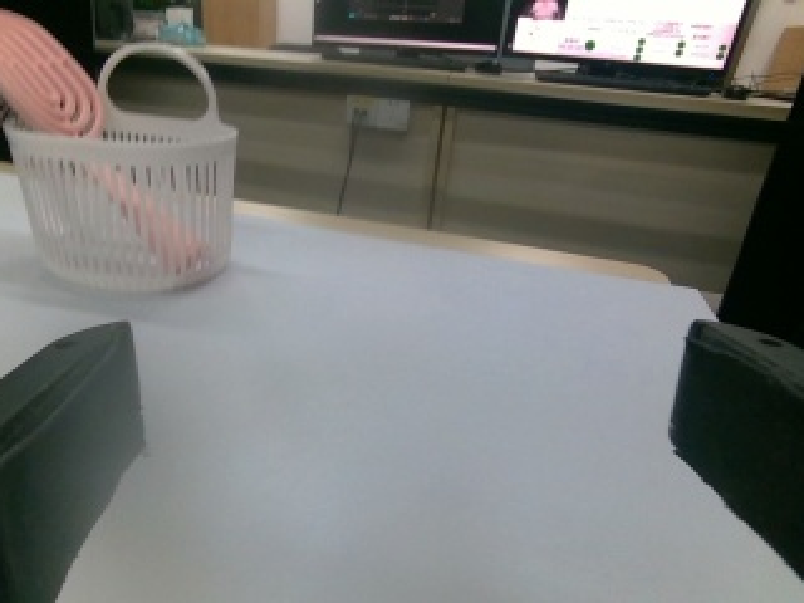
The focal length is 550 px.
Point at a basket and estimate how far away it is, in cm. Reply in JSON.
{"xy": [129, 192], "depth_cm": 30.5}
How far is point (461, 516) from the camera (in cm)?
19.7
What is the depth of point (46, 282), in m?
0.345
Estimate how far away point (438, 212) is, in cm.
157.0
